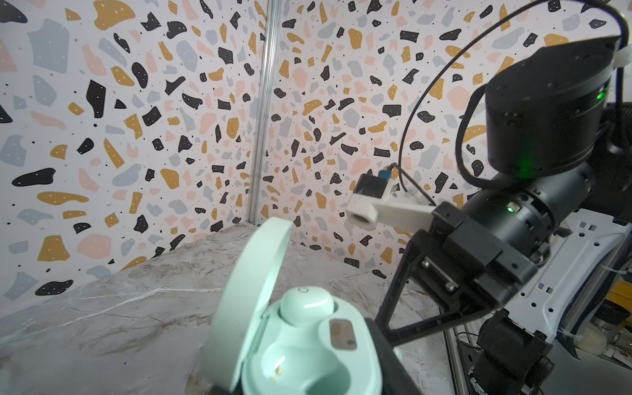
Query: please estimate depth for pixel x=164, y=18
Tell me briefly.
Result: 18.1 in or so.
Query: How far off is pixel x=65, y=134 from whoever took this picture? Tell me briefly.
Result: Around 15.0 in.
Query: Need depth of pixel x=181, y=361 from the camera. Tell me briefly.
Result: 13.8 in from the camera.
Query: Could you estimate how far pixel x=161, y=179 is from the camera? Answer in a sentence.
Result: The depth is 21.8 in.
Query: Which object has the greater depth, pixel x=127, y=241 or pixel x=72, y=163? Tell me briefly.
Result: Looks like pixel x=127, y=241.
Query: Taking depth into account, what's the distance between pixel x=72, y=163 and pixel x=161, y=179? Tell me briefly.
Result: Around 6.5 in.
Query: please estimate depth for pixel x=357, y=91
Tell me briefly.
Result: 27.0 in or so.
